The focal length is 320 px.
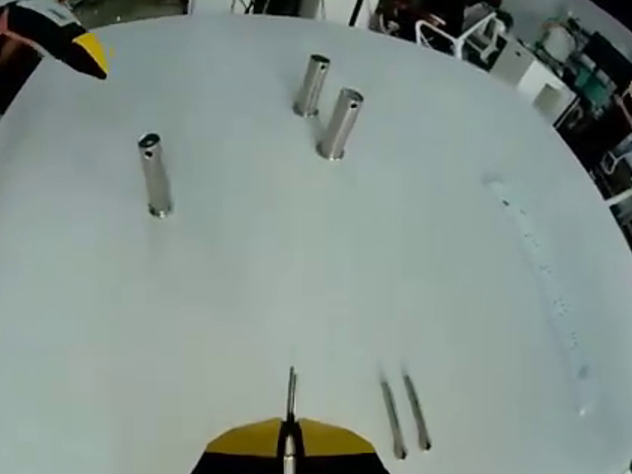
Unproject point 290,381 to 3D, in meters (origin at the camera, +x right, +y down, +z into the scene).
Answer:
(-0.013, 0.083, 0.168)

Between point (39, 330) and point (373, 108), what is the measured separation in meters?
0.394

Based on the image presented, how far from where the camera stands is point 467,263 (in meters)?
0.263

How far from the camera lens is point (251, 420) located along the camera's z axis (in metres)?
0.150

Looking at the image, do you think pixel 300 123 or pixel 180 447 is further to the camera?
pixel 300 123

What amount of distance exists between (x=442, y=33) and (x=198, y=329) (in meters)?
2.221

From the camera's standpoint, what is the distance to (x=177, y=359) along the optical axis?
0.157 m

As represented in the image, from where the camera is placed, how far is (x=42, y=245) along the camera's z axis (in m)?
0.165

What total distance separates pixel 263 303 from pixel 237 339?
0.028 meters

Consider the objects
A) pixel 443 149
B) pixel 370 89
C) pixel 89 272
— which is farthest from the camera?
pixel 370 89

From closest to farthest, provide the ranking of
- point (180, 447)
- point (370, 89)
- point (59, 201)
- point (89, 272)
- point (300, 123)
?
point (180, 447), point (89, 272), point (59, 201), point (300, 123), point (370, 89)

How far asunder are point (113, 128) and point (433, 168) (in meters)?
0.326

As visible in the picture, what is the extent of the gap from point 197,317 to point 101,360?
0.066 m

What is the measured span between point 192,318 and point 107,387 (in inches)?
2.66

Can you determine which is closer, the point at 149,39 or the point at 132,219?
the point at 132,219

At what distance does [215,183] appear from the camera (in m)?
0.233

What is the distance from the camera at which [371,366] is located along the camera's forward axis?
0.187 meters

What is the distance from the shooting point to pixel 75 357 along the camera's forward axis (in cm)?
13.6

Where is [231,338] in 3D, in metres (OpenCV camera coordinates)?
(-0.048, 0.059, 0.173)

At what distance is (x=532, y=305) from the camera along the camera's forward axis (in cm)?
26.6

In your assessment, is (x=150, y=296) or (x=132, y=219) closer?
(x=150, y=296)

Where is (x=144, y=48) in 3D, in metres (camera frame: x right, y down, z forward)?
(-0.225, -0.278, 0.343)

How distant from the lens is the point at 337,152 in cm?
27.8
